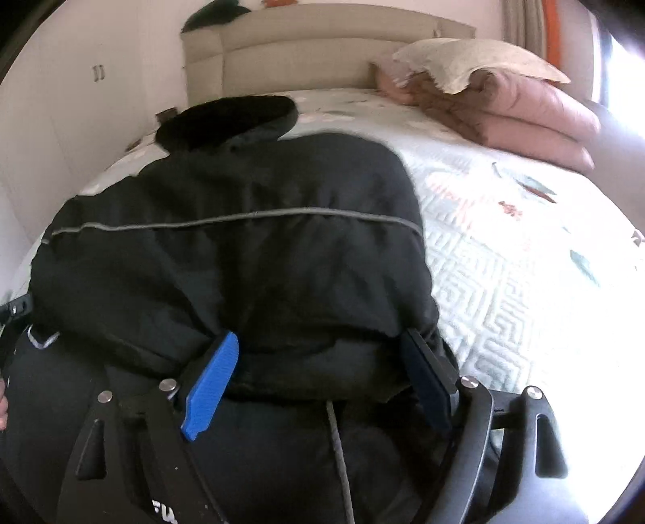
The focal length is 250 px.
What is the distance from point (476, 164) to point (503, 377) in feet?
1.22

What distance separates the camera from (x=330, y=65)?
111.0cm

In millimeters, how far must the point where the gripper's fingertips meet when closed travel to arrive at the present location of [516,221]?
257

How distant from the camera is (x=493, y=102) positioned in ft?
1.23

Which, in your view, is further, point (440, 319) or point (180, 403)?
point (440, 319)

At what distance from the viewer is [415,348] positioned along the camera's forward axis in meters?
0.10

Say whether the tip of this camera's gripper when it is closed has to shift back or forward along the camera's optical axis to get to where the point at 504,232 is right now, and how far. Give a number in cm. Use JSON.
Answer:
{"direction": "forward", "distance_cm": 7.5}

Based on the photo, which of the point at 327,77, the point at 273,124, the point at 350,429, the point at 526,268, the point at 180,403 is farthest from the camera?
the point at 327,77

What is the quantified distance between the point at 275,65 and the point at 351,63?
45.3 centimetres

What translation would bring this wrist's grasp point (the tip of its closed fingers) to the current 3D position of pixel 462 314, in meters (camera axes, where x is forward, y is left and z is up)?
(0.015, -0.092, 0.008)

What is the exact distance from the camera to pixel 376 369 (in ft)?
0.36

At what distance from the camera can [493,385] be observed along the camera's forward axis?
0.356ft

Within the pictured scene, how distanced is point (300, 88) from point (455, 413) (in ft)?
5.32

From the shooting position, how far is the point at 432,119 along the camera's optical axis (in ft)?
2.02

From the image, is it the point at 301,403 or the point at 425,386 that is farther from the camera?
the point at 301,403

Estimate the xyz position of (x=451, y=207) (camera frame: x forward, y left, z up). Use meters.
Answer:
(0.235, -0.139, 0.067)

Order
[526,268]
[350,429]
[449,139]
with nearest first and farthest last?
[350,429] < [526,268] < [449,139]

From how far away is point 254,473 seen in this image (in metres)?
0.09

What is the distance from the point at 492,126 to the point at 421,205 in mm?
445

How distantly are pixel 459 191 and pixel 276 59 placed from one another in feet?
4.90

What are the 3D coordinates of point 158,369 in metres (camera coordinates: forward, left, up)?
(0.103, 0.084, -0.051)

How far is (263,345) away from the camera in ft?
0.38

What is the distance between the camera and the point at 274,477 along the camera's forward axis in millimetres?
85

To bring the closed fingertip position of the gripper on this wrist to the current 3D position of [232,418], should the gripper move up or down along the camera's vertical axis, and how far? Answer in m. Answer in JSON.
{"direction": "down", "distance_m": 0.039}

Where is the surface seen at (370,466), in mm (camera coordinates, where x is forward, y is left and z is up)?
(89, -23, -90)

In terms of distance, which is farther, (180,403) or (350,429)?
(350,429)

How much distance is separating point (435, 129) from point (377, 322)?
605 mm
